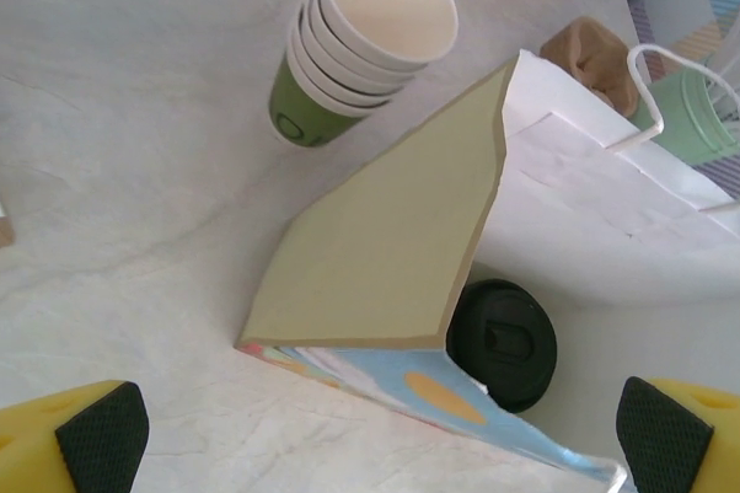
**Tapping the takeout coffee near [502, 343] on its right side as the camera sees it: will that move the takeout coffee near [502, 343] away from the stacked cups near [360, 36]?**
No

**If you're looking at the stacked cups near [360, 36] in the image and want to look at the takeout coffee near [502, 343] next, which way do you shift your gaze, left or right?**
Right

